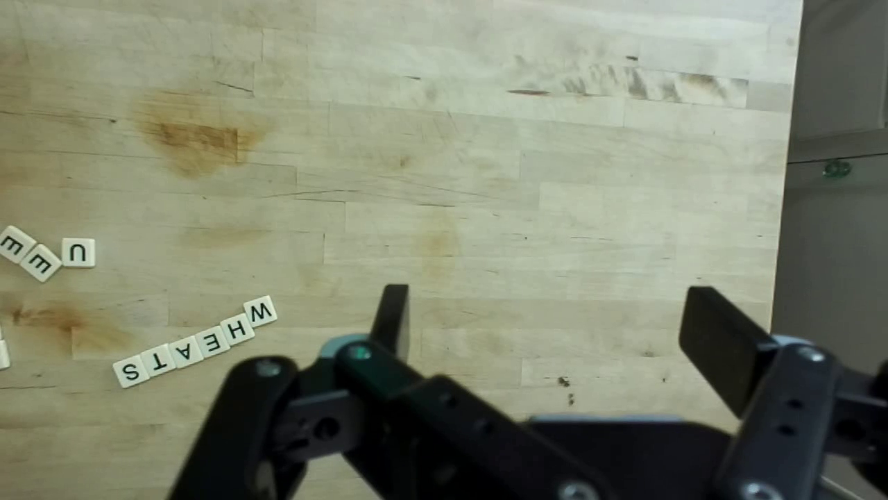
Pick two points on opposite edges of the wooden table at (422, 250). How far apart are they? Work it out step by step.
Real size: about 53.3 cm
Edges: (97, 250), (777, 250)
Size in pixels = 777 - 97 = 680 px
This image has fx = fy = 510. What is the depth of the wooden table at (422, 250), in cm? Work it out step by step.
Depth = focal length * real size / size in pixels = 510 * 53.3 / 680 = 40.0 cm
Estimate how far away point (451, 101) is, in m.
0.382
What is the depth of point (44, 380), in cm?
34.4
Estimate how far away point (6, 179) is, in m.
0.331
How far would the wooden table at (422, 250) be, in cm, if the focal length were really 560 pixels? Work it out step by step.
Depth = focal length * real size / size in pixels = 560 * 53.3 / 680 = 43.9 cm
